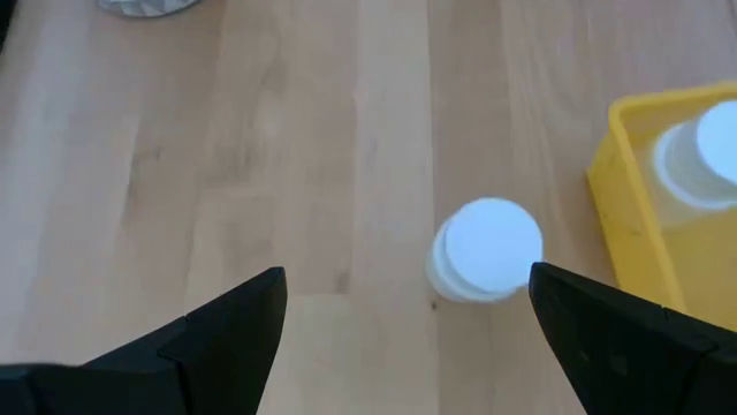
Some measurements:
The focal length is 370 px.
I need to know if the spot at 244,104 is closer than 320 mm to the camera.
Answer: yes
I'd like the distance from the camera to the spot at 347,342. In millimeters, please.
Answer: The depth is 192 mm.
the depth at the spot at 542,346 (millimeters)?
Answer: I'd estimate 185 mm.
Need to know how much deeper the spot at 318,106 is than the spot at 407,399. In millimeters, please.
Answer: Estimated 42 mm.
Work out how far the spot at 682,332 is from the camera's viewpoint. In millimeters, please.
Answer: It's 63 mm away.
